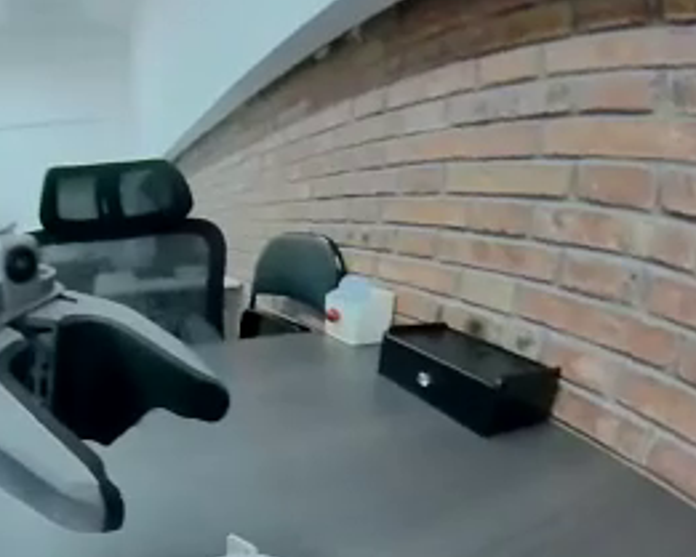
What is the depth value of the surface at <36, 382>?
Answer:
approx. 15.6 centimeters
What is the depth value of the surface at <494, 238>?
Answer:
approx. 68.1 centimeters
What is the depth value of the surface at <516, 555>?
Answer:
approx. 28.9 centimeters
What is the depth value of the surface at <596, 233>?
Answer:
approx. 54.2 centimeters
What is the depth value of the surface at <249, 51>?
Answer:
approx. 113.7 centimeters
What is the depth value of the surface at <116, 102>?
Answer:
approx. 342.8 centimeters
how far away is the surface at <326, 441> from the camera in this shot
Answer:
approx. 45.0 centimeters
